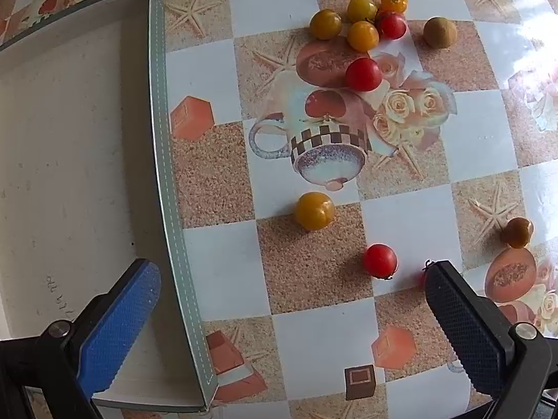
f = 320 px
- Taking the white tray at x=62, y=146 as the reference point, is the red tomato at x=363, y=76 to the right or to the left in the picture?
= right
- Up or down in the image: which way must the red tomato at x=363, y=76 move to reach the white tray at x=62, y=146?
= down
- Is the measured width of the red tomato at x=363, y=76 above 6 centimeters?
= no
